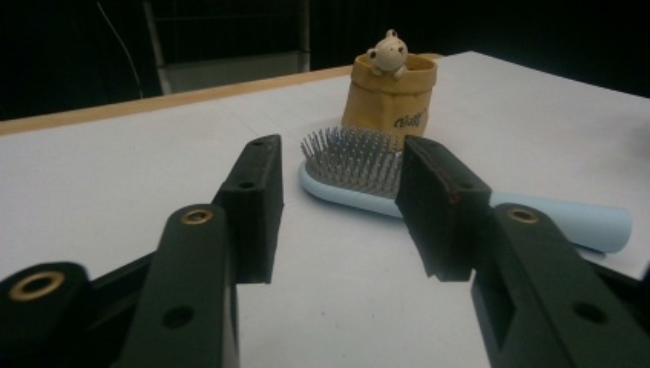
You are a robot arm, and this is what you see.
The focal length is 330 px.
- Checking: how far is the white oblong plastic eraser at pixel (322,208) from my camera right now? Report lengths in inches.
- Not in the image
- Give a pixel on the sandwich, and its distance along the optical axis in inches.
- Not in the image
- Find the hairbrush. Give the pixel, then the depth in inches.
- (361,163), 9.2 inches
